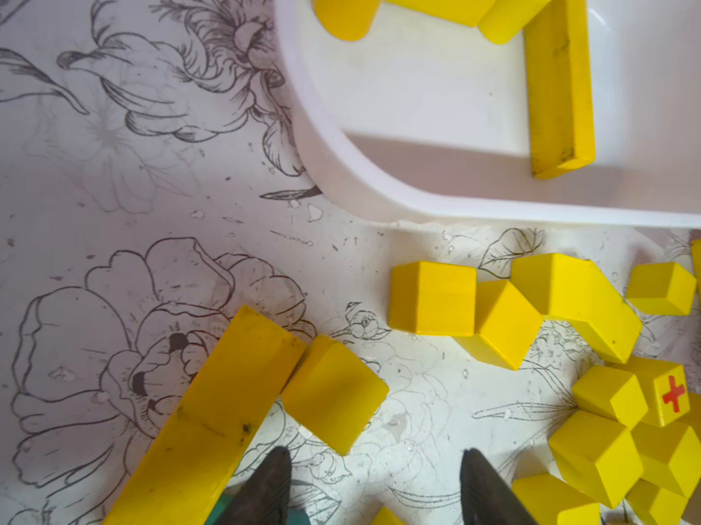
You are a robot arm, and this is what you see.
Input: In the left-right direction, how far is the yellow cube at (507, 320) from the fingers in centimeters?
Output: Right 6.0 cm
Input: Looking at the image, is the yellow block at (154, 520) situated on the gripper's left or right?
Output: Left
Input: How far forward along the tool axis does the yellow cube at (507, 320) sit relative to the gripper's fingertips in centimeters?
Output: 6.5 cm
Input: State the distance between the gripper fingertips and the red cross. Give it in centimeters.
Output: 19.9 cm
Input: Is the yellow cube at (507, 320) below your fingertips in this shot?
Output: No
